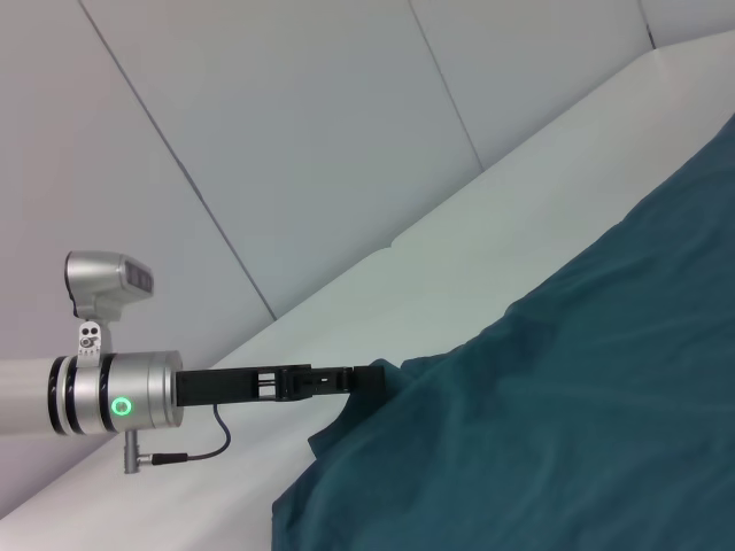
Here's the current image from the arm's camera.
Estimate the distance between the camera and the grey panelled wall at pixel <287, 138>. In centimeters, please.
89.8 centimetres
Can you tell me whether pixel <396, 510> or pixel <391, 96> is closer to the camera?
pixel <396, 510>
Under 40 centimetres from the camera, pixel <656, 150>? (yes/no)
no
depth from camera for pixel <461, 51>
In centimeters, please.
100.3 centimetres
